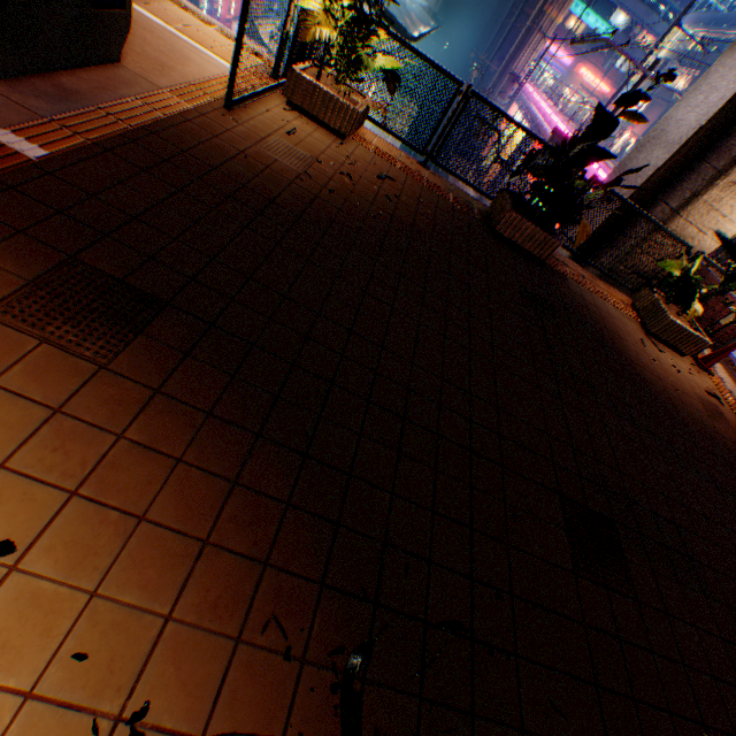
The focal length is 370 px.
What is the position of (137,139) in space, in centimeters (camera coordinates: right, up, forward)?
(-198, 197, 317)

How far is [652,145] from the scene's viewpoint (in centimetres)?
765

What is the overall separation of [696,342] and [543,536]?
6.02 m

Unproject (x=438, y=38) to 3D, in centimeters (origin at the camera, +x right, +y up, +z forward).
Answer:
(1416, 6597, 7369)

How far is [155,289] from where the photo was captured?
2328 mm

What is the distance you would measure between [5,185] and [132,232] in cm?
71

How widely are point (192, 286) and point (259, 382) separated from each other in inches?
33.1

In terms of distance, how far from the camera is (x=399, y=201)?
500cm

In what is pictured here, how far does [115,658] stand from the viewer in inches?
51.4

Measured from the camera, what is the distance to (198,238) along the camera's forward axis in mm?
2779

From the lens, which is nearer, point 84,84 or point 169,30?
point 84,84

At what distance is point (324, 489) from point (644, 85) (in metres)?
59.2

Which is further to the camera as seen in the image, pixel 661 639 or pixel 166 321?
pixel 661 639

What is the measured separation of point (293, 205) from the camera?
3.70 m

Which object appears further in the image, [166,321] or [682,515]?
[682,515]

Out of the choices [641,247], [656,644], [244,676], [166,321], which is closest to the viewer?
[244,676]

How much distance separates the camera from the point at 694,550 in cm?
329

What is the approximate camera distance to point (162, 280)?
7.86 feet

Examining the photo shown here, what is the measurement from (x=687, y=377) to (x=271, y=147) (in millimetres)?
7203

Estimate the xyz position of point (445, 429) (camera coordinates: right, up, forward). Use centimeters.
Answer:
(58, -46, 277)

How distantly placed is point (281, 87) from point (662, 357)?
7349 millimetres

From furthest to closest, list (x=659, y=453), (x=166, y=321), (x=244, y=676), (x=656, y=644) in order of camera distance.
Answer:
1. (x=659, y=453)
2. (x=656, y=644)
3. (x=166, y=321)
4. (x=244, y=676)

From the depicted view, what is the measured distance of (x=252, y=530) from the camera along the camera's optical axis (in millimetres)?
1753
